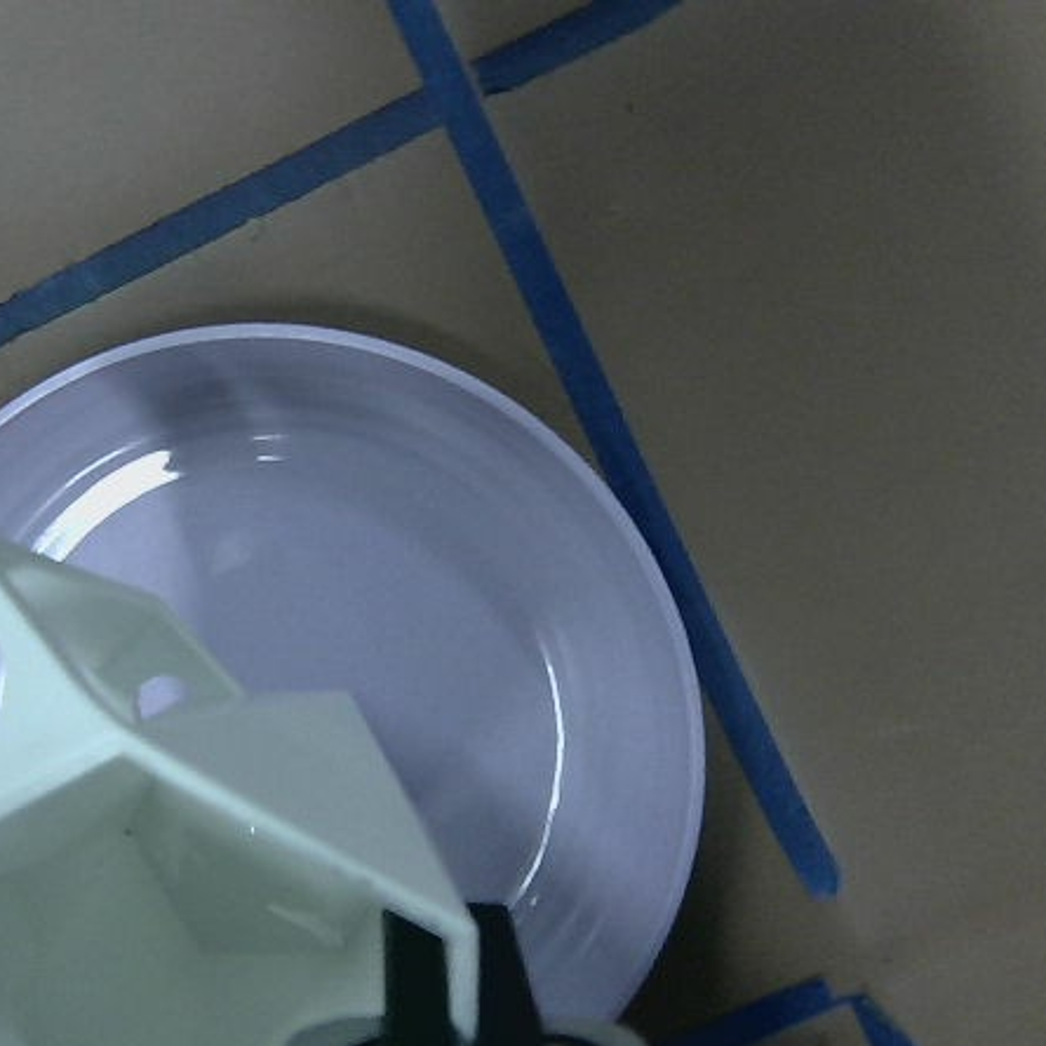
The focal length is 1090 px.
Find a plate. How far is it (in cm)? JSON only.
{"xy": [358, 523], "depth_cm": 27.0}
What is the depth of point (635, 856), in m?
0.267
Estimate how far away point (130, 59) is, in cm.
26.4
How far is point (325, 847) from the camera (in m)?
0.154
